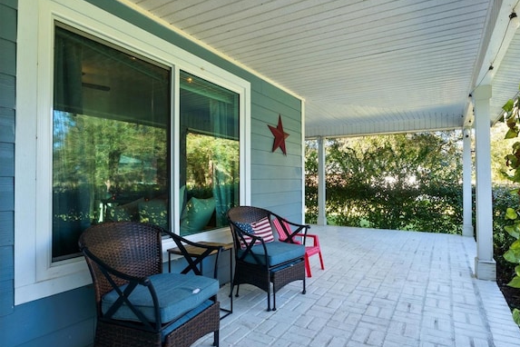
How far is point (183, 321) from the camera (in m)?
1.80
